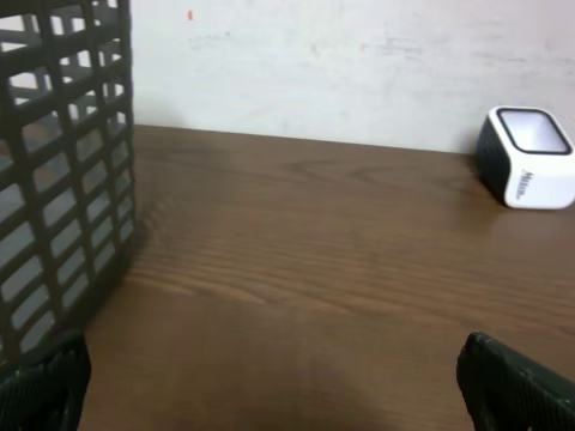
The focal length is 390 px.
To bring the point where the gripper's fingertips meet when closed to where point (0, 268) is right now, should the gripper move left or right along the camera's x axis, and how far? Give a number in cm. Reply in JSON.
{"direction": "left", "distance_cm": 13.2}

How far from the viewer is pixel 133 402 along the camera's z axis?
0.805 ft

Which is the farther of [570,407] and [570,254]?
[570,254]

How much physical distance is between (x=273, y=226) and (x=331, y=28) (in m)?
0.300

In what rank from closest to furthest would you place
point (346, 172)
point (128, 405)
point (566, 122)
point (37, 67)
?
point (37, 67) → point (128, 405) → point (346, 172) → point (566, 122)

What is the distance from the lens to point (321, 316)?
12.47 inches

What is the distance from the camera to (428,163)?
57.0 cm

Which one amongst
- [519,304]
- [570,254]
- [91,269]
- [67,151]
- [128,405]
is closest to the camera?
[67,151]

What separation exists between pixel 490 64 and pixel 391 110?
0.140m

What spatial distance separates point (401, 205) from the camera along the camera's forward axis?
1.544 feet

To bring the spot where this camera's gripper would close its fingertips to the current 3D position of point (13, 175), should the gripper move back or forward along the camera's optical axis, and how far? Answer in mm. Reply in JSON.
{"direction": "forward", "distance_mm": 78}

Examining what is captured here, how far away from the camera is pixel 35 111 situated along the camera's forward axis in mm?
179

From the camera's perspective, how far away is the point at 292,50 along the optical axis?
0.551 metres

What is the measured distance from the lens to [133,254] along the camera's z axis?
14.33 inches

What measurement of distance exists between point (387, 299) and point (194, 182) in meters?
0.274

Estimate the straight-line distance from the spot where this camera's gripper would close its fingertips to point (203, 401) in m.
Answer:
0.185

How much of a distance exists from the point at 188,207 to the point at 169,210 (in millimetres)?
21

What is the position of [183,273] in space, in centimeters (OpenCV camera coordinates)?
(-9.4, 5.2, 34.7)

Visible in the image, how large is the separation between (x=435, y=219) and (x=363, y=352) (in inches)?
8.46

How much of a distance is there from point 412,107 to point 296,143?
0.178m

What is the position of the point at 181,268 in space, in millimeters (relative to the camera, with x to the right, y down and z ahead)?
(-97, 49, 353)

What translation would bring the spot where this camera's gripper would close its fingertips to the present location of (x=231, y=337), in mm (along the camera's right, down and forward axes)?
(-38, 59, 200)

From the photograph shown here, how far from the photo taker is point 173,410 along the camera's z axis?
0.800 feet

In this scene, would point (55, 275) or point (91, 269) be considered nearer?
point (55, 275)

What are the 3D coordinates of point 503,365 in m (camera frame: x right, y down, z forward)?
(0.043, 0.030, 0.079)

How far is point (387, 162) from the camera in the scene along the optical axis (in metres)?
0.566

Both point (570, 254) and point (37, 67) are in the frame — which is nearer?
point (37, 67)
